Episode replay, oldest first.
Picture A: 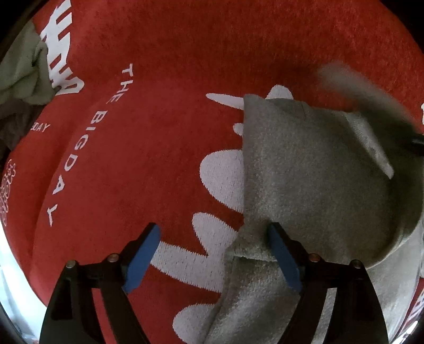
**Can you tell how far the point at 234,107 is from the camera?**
0.190 m

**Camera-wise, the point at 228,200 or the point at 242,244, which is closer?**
the point at 242,244

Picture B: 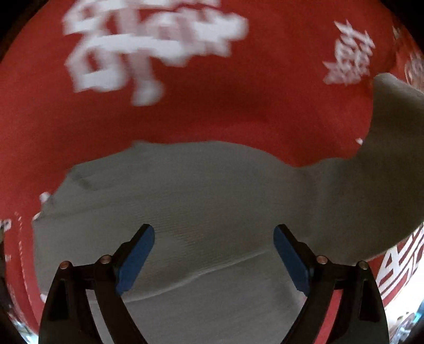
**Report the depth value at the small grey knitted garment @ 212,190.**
0.196 m

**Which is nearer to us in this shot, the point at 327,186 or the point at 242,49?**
the point at 242,49

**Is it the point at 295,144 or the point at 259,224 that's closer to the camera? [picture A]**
the point at 259,224

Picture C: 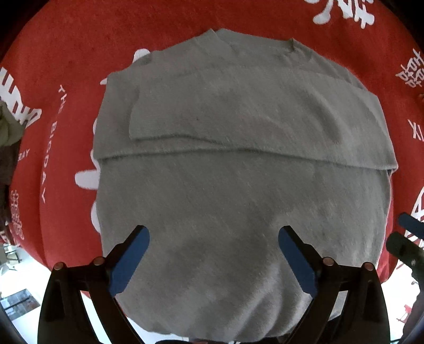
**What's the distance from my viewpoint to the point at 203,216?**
0.160 m

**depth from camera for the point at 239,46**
0.195 m

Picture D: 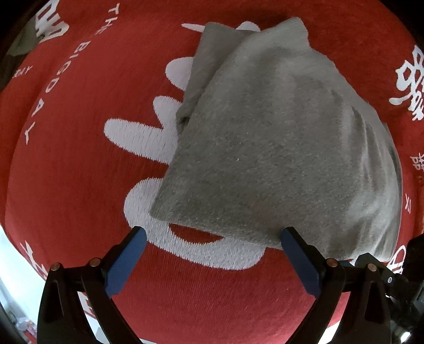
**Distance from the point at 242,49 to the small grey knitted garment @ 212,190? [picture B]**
0.167 m

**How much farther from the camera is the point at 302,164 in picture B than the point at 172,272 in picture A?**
0.103 m

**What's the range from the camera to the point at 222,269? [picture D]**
0.112 m

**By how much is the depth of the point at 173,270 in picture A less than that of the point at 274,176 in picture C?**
0.034 m

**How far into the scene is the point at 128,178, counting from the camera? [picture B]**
0.204 m

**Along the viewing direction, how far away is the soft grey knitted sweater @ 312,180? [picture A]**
0.129 m

